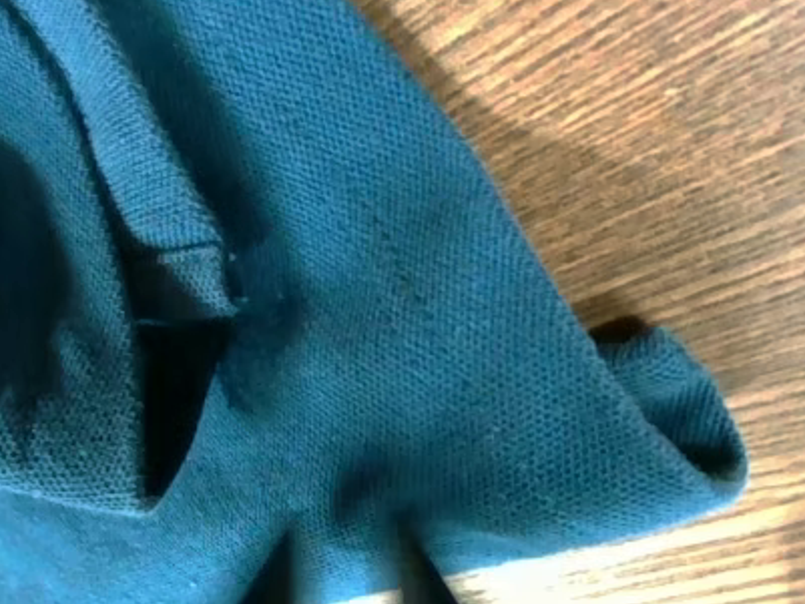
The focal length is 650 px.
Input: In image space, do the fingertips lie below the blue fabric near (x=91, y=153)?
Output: yes
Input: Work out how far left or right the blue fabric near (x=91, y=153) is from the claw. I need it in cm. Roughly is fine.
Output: 4 centimeters to the left
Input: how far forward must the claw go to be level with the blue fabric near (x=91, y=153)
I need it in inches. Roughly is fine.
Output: roughly 1 inch
